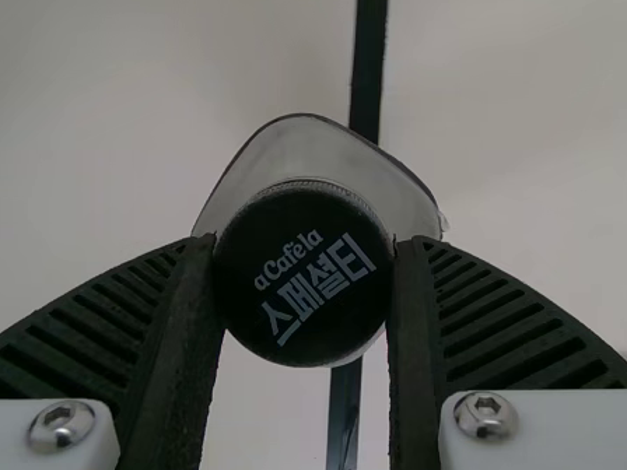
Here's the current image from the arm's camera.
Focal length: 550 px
Query: Tell me the distance from the camera to the spot at pixel (349, 280). Reply in plain English.
Result: Judging by eye, the spot at pixel (349, 280) is 11.4 cm from the camera.
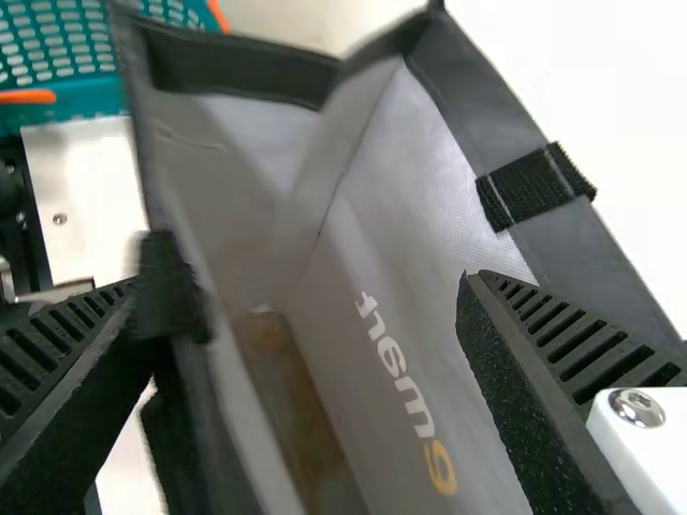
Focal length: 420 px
Query: Tell me the distance from the camera to the spot at pixel (301, 399). Reply in plain English.
Result: Judging by eye, the spot at pixel (301, 399) is 45.8 cm from the camera.
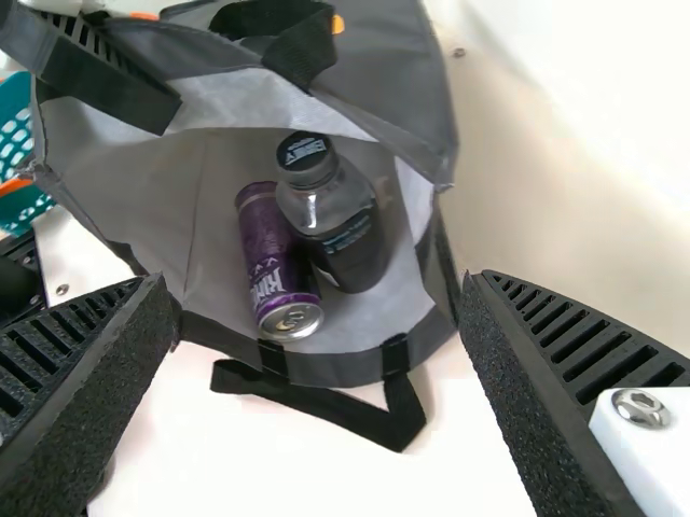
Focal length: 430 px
Query: Tell me the distance from the camera to the spot at pixel (273, 248). Reply in plain English.
Result: Judging by eye, the spot at pixel (273, 248) is 37.0 cm from the camera.
